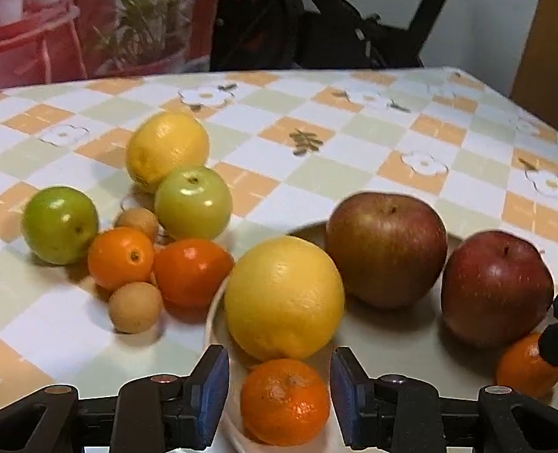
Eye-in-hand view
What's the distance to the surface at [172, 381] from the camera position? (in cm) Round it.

11

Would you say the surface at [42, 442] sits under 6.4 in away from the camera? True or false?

true

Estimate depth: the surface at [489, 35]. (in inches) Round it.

51

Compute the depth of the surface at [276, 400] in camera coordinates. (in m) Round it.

0.18

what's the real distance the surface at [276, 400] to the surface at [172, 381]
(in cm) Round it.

8

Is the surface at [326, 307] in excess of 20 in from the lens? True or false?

false

